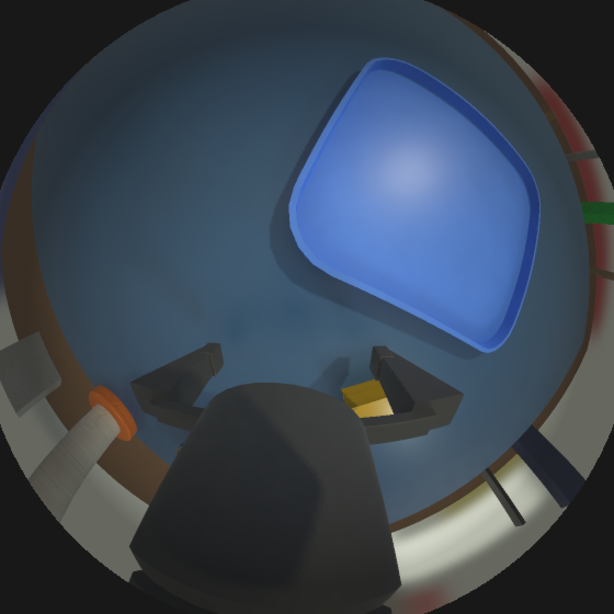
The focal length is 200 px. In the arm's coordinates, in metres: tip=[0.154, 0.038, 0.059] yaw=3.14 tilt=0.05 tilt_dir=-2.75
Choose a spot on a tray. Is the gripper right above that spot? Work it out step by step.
Tray: pixel (420, 204)
Going straight down, the gripper lands at: (295, 343)
Error right in the picture ≈ 0.096 m
Error up in the picture ≈ 0.111 m
Picture right, in the arm's axes = (cos(yaw), sin(yaw)) = (cos(3.14), sin(3.14)) = (-1.000, 0.002)
Picture up, in the arm's axes = (-sin(yaw), cos(yaw)) = (-0.002, -1.000)
Move = error right × picture right + error up × picture up = 0.096 × (-1.000, 0.002) + 0.111 × (-0.002, -1.000) = (-0.096, -0.111) m
Target = tip + move = (0.154, 0.038) + (-0.096, -0.111) = (0.058, -0.073) m
Length of the move = √((-0.096)² + (-0.111)²) = 0.147 m
Lined up (within 0.02 m)? 0.147 ≥ 0.02, so no
